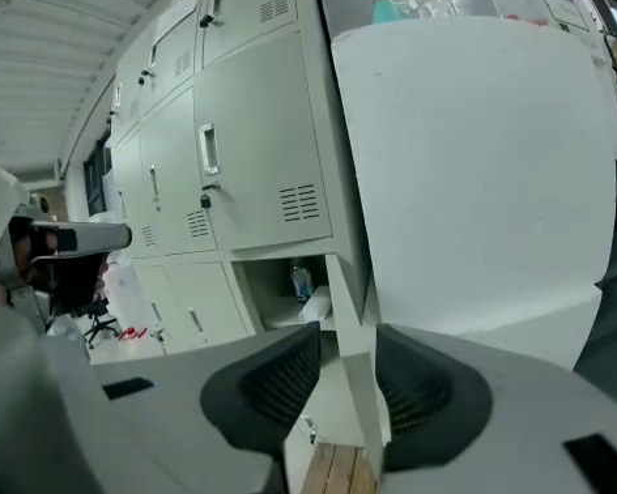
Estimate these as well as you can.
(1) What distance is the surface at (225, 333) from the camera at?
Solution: 59.6 cm.
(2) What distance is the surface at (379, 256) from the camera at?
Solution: 28.6 cm.
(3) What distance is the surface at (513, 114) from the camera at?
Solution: 14.9 cm.
